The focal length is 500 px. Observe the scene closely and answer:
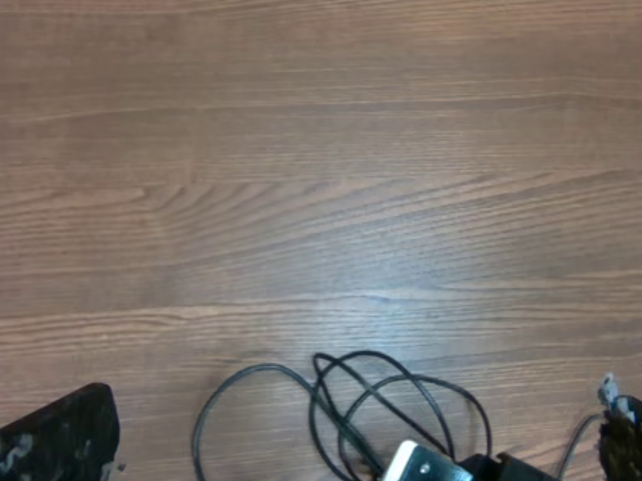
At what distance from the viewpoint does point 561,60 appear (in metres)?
0.592

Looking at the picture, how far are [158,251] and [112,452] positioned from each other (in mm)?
426

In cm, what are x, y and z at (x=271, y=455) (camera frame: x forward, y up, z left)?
(46.1, -19.7, 4.4)

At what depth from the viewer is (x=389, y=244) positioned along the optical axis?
51.9cm

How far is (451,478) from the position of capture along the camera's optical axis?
316mm

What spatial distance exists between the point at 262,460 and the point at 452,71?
0.469 metres

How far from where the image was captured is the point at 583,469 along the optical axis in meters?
0.468

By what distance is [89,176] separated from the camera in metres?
0.522

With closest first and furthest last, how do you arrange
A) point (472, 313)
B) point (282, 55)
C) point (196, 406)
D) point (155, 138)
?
point (196, 406), point (472, 313), point (155, 138), point (282, 55)

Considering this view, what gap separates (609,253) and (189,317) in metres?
0.452

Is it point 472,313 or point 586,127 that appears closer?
point 472,313

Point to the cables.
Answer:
[334,423]

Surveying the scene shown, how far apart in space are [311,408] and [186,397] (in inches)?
4.57

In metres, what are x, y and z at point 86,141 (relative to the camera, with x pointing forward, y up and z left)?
(0.532, 0.102, 0.239)

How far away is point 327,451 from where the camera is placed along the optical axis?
0.464 meters

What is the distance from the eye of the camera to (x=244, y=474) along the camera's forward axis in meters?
0.456

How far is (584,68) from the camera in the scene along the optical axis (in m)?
0.592

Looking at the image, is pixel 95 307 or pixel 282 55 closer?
pixel 95 307
